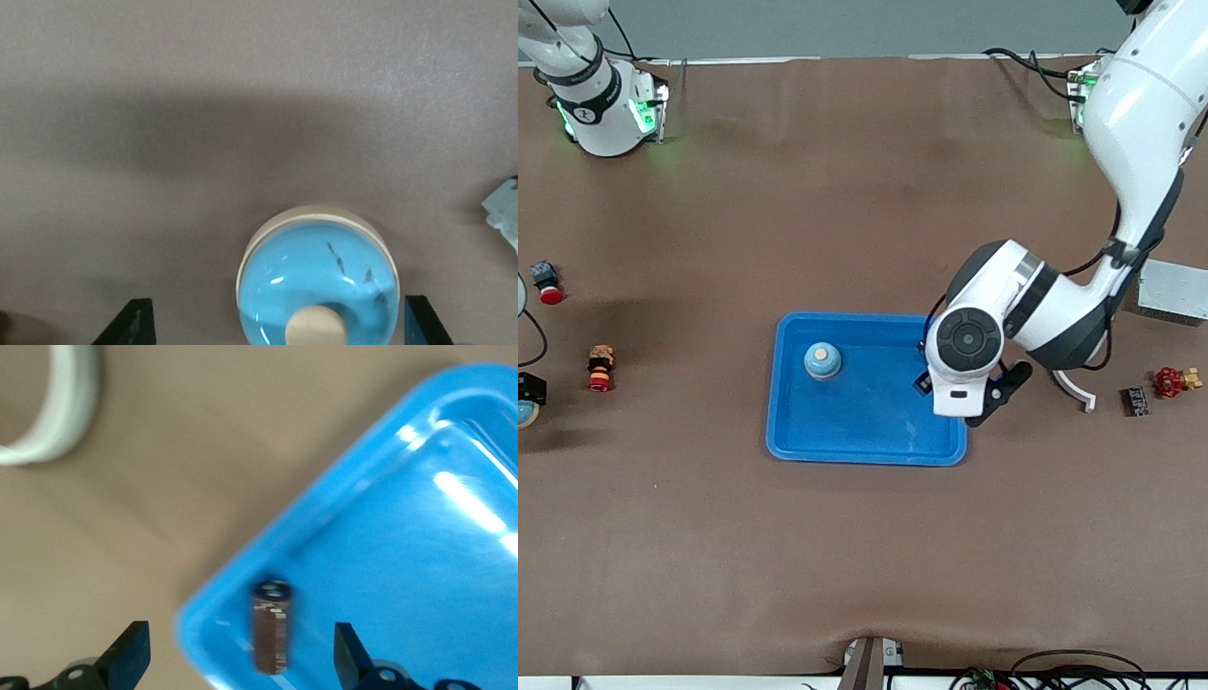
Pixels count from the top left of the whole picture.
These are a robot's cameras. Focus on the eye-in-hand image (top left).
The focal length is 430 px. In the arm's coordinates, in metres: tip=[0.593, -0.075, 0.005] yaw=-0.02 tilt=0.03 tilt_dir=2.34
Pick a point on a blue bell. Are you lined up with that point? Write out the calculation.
Blue bell: at (318, 311)
Spot straight below the gripper: (279, 304)
Error right in the image ~ 0.015 m
Error up in the image ~ 0.010 m
Image right, in the arm's axes = (cos(yaw), sin(yaw)) = (cos(-0.02), sin(-0.02)) = (1.000, -0.020)
Image up, in the arm's axes = (-sin(yaw), cos(yaw)) = (0.020, 1.000)
Move = error right * image right + error up * image up = 0.015 * (1.000, -0.020) + 0.010 * (0.020, 1.000) = (0.015, 0.010) m
Target = tip + move = (0.593, -0.075) + (0.015, 0.010) = (0.608, -0.065) m
Distance to move = sqrt(0.015**2 + 0.010**2) = 0.018 m
Lined up (within 0.02 m)? 0.018 < 0.02, so yes
